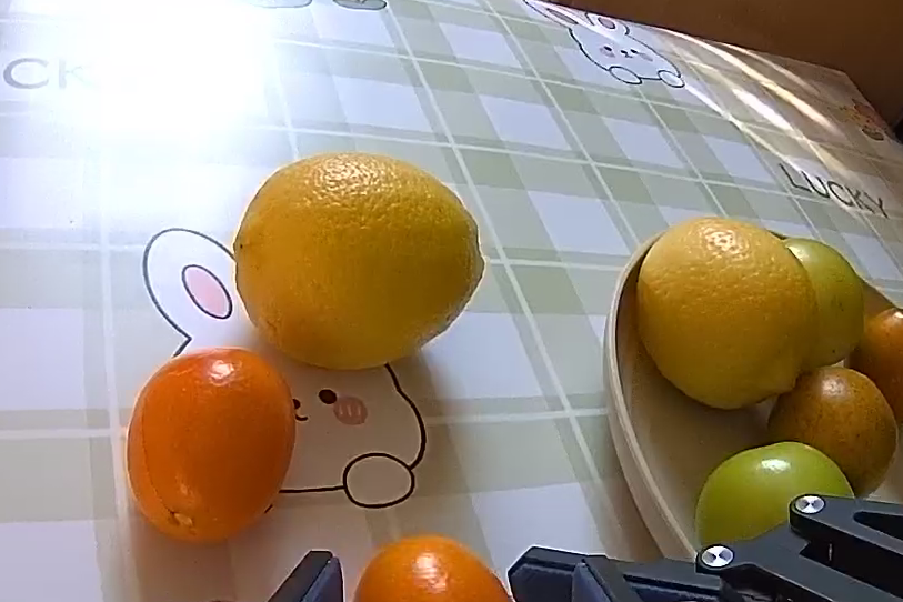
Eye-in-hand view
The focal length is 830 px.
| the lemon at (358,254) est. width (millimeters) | 61 |
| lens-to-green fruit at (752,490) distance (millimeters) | 196 |
